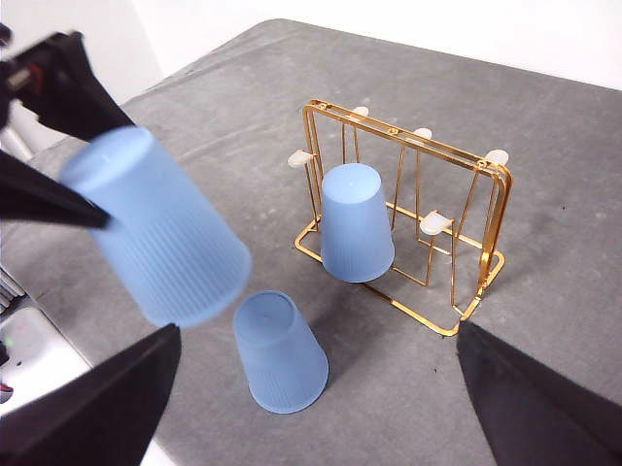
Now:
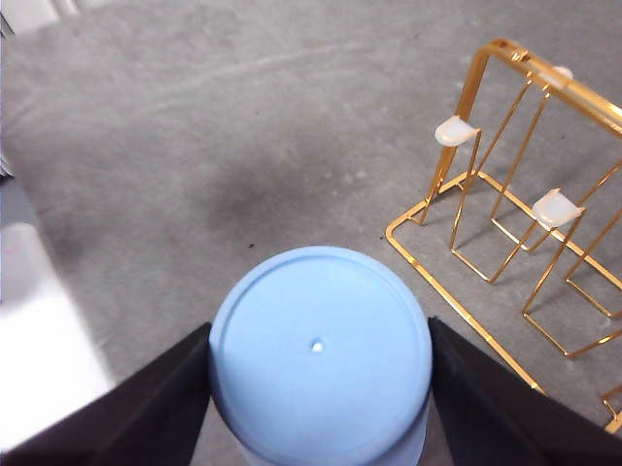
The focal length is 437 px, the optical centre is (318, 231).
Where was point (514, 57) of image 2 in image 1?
[321, 108]
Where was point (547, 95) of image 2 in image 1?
[354, 129]
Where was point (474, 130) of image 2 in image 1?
[311, 155]
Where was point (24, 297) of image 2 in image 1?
[38, 355]
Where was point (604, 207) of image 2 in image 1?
[440, 189]
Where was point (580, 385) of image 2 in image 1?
[438, 302]
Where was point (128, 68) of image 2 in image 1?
hidden
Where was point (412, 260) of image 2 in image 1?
[316, 256]
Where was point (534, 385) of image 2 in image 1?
[407, 311]
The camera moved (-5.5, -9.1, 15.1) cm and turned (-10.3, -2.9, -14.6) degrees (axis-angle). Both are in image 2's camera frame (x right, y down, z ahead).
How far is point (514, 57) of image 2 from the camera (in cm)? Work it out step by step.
Same point in image 1: (321, 108)
Lens distortion: small
Without the rotation = (321, 108) rotated by (10.3, 2.9, 14.6) degrees = (388, 26)
Shift in x = 388 - 514 = -126 px
Pixels from centre = 388 - 318 = 70 px
Depth = (focal length × move right - pixels from centre × move ahead) / shift = (437 × (-5.5) - 70 × 15.1) / (-126) = (-2403.5 - 1057) / (-126) = -3460.5 / (-126) = 27.5 cm
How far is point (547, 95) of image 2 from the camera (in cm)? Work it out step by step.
Same point in image 1: (354, 129)
Lens distortion: small
Without the rotation = (354, 129) rotated by (10.3, 2.9, 14.6) degrees = (416, 58)
Shift in x = 416 - 547 = -131 px
Pixels from centre = 416 - 318 = 98 px
Depth = (focal length × move right - pixels from centre × move ahead) / shift = (437 × (-5.5) - 98 × 15.1) / (-131) = (-2403.5 - 1479.8) / (-131) = -3883.3 / (-131) = 29.6 cm
